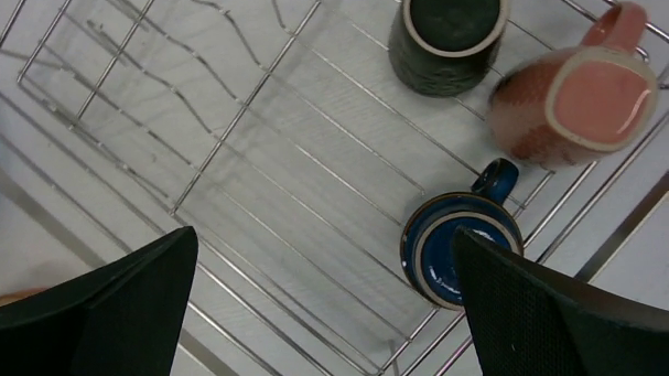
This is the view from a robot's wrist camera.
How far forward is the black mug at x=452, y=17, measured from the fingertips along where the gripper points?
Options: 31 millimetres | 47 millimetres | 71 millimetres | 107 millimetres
107 millimetres
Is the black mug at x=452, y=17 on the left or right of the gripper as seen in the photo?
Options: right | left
right
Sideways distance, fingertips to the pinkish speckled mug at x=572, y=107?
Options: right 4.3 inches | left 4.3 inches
right 4.3 inches
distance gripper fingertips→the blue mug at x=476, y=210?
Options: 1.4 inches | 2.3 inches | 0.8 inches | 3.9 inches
3.9 inches
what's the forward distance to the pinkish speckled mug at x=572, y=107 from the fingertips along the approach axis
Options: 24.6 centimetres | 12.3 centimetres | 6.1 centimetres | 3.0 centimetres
6.1 centimetres
